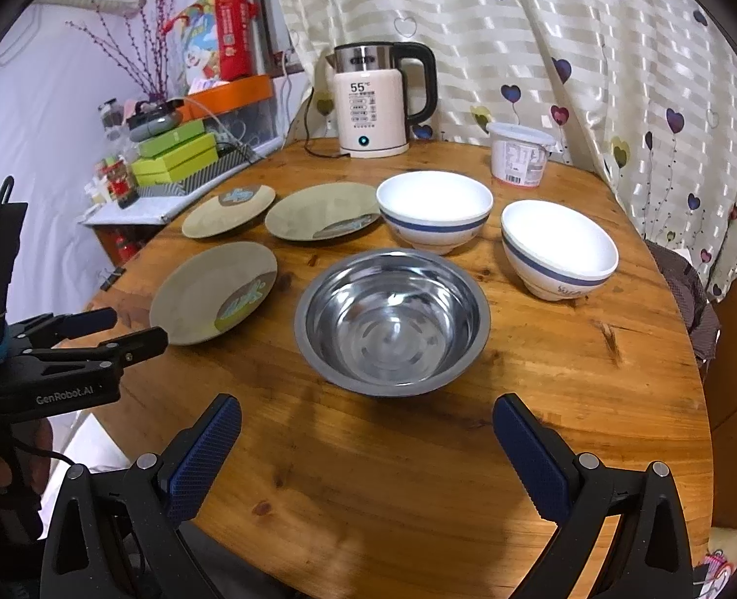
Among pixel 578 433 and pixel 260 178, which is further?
pixel 260 178

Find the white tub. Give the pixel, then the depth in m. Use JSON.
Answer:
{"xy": [520, 153], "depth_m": 0.373}

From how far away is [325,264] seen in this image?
0.302 m

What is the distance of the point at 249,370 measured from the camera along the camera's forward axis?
216 millimetres

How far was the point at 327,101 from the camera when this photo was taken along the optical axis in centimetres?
68.4

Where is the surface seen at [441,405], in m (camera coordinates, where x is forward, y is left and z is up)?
(0.184, -0.048, -0.069)

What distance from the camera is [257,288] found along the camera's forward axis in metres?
0.268

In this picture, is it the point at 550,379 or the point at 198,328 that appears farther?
the point at 198,328

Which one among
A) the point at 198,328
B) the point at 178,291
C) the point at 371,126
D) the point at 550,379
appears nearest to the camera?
the point at 550,379

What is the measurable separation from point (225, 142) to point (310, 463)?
0.782 metres

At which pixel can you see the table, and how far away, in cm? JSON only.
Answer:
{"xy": [463, 491], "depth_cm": 14.1}

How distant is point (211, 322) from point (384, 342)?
0.159 metres

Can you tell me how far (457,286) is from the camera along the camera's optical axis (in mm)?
213

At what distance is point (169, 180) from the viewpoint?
533 millimetres

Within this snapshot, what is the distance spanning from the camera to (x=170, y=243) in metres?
0.388

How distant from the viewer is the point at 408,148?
0.565 meters

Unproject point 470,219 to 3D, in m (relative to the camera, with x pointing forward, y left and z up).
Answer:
(0.233, -0.085, 0.066)

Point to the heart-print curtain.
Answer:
[609, 74]

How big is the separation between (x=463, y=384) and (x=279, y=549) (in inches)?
6.27

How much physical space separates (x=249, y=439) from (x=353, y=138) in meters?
0.537
